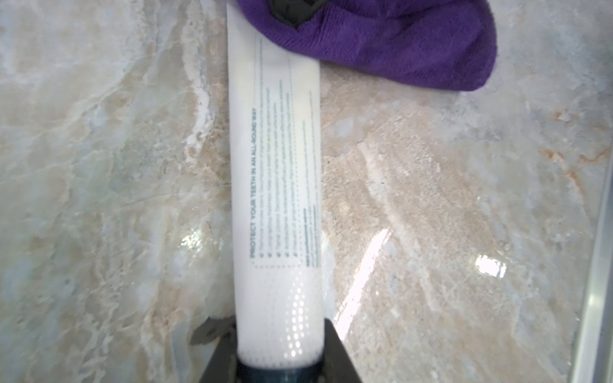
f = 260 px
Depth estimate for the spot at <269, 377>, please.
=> Approximately 7.2 cm
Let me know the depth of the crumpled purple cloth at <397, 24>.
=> Approximately 13.1 cm
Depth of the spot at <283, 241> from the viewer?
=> Approximately 8.7 cm
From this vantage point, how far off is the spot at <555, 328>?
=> Approximately 14.0 cm
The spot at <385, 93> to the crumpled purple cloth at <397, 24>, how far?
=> Approximately 3.1 cm
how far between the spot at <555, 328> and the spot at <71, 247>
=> Approximately 21.5 cm
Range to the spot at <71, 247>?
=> Approximately 8.9 cm
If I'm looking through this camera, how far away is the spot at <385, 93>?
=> Approximately 14.3 cm
